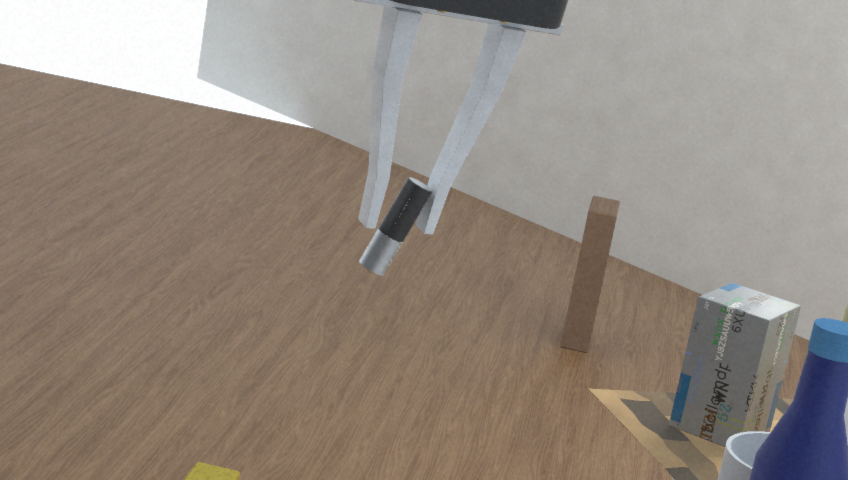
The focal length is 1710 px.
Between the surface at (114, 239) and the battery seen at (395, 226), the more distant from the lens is the surface at (114, 239).
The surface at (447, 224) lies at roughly 503 centimeters from the camera.
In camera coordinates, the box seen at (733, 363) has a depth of 144 centimeters.
